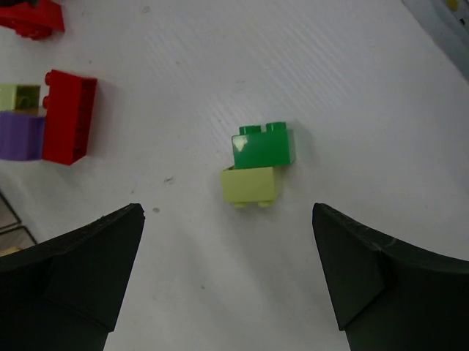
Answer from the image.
so is the pale yellow-green brick near (248, 186) left of the tool tip or what
True or false?
False
Can you see if the green lego near (17, 96) is left of the fingertips? True or false?
True
How far would the fingers have to move in a straight line to touch the purple lego near (22, 128)? Use cm. Number only.
14.8
Distance from the jaw tips to the pale yellow-green brick near (248, 186) along the approach axis? Use cm. Number only.
1.8
